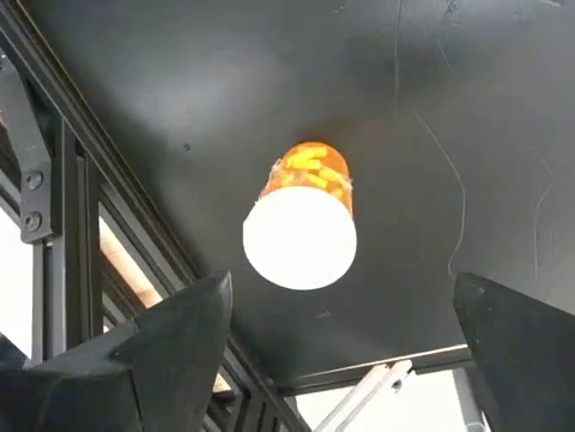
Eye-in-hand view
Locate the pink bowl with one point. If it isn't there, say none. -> none
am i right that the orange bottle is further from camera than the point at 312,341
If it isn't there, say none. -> no
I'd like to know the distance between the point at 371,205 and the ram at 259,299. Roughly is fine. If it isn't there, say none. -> none
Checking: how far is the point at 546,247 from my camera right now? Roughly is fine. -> 210 millimeters
